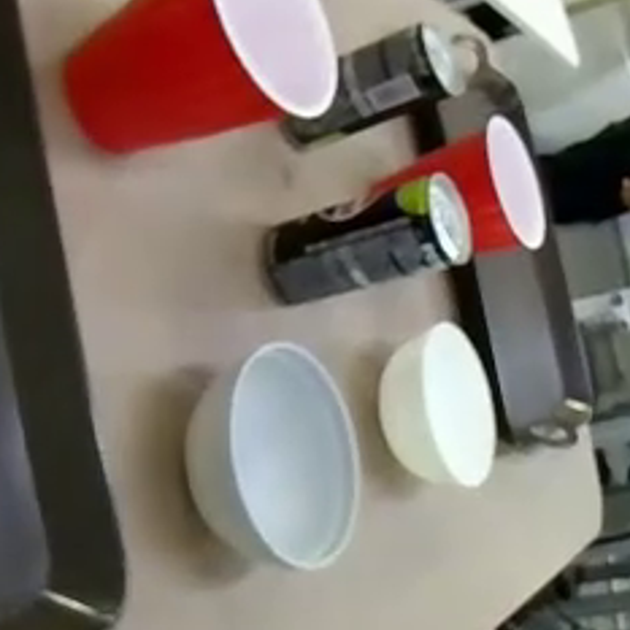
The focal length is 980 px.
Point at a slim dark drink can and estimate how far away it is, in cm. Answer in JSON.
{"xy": [415, 228], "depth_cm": 51.5}
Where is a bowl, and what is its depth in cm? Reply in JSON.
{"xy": [271, 444], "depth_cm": 52.1}
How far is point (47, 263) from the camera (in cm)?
39.0
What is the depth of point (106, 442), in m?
0.437
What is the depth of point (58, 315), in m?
0.390
